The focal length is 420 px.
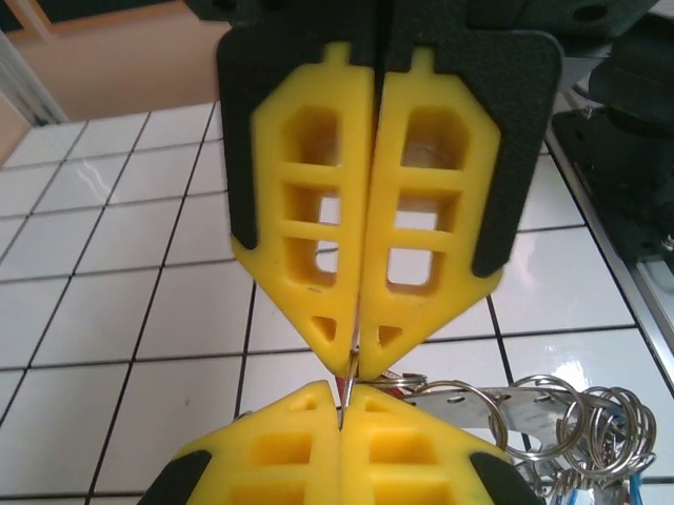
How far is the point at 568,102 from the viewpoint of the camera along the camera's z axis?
18.69 inches

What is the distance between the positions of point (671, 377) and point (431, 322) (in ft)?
0.960

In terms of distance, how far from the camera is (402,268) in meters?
0.365

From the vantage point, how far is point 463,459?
62 millimetres

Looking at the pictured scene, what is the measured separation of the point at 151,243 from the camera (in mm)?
436

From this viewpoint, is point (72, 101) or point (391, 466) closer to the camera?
point (391, 466)

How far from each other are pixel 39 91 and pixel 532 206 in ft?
2.438

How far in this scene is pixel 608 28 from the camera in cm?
8.6

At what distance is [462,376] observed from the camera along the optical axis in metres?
0.300

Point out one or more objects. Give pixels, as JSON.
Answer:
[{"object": "keyring", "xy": [353, 370]}]

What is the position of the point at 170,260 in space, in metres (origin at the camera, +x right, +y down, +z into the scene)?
(-0.165, 0.006, 0.417)

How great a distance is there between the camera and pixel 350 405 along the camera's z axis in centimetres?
8.0

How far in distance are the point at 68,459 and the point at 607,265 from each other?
0.447m

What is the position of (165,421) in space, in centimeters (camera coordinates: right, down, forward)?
(-12.8, 12.7, 31.4)

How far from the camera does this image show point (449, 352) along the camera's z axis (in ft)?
1.026

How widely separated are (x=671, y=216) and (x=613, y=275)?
7.4cm

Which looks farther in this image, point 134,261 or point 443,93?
point 134,261

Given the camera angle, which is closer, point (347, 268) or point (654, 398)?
point (347, 268)
